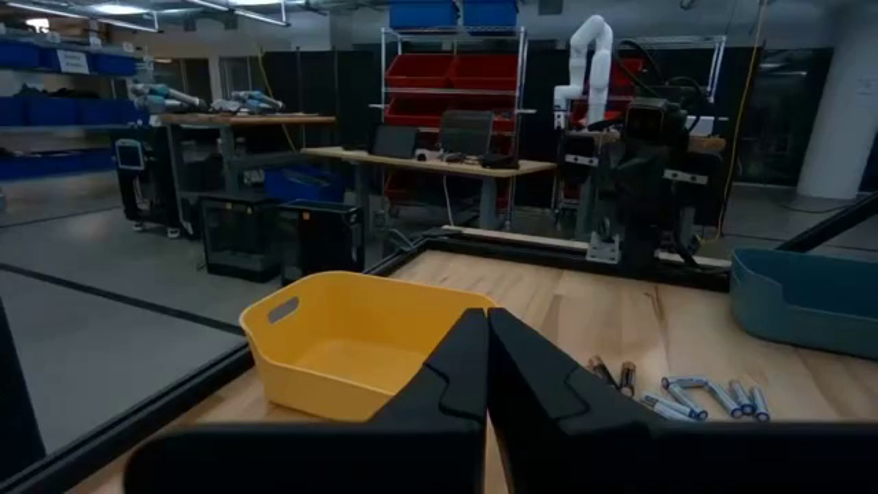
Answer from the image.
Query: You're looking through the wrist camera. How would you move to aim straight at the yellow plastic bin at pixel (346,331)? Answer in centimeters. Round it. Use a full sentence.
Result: Pointing the fingers straight at the yellow plastic bin calls for a shift of 11 cm left and 19 cm down.
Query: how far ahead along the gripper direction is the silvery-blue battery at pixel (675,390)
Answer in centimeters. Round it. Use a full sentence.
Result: Along the gripper's pointing direction, the silvery-blue battery at pixel (675,390) lies ahead of the fingertips by 25 cm.
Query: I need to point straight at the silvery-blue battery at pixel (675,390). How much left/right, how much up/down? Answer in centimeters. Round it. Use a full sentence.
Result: You point straight at the silvery-blue battery at pixel (675,390) after moving 21 cm right and 21 cm down.
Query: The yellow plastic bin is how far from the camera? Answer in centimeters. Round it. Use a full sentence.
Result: The distance between the camera and the yellow plastic bin comes out to 47 cm.
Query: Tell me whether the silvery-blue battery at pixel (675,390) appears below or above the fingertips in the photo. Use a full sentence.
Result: In the photo, the silvery-blue battery at pixel (675,390) is below the fingertips.
